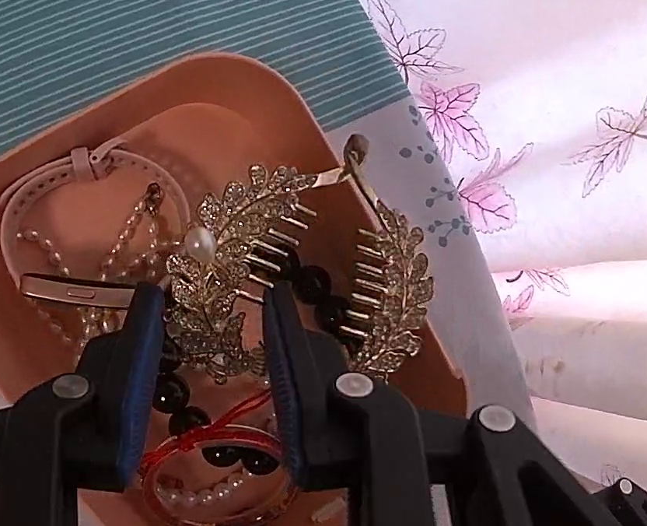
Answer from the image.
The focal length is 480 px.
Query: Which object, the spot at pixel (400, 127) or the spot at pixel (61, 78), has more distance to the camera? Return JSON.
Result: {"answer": "spot at pixel (400, 127)"}
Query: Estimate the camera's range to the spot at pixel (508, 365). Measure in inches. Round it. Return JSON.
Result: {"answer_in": 10}
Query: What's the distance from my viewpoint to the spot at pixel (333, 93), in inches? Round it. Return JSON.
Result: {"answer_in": 8}
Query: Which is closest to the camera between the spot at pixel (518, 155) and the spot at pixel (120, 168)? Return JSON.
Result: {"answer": "spot at pixel (120, 168)"}
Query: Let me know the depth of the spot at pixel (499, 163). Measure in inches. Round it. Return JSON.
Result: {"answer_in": 15}
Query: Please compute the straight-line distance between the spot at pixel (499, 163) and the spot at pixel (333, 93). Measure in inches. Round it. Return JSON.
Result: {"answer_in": 9}
